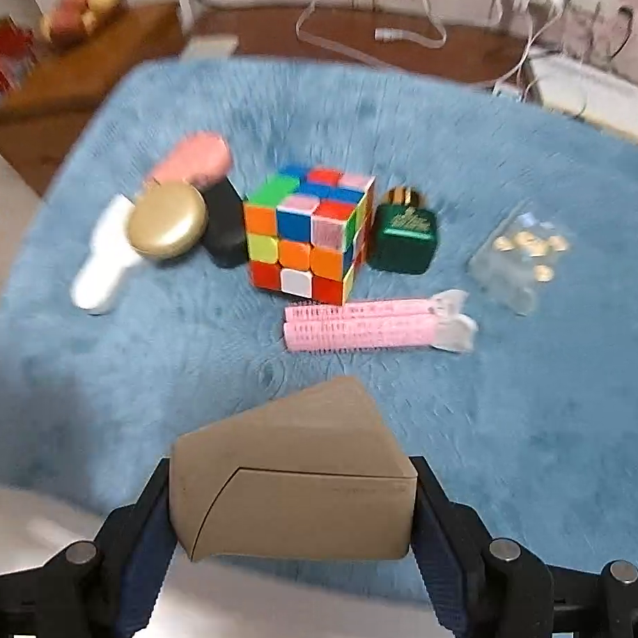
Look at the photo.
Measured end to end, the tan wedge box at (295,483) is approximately fifty-eight millimetres.
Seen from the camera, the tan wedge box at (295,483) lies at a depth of ninety-six millimetres.
